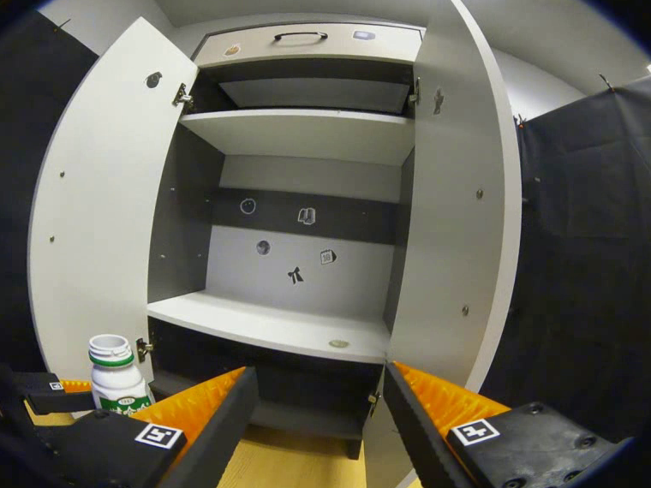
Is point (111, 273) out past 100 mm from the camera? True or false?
True
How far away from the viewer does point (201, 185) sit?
626 mm
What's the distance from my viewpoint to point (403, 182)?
625 mm
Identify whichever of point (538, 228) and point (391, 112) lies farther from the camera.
Point (538, 228)
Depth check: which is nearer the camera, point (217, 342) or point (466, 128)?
Point (466, 128)
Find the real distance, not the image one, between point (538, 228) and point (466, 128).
1010 mm
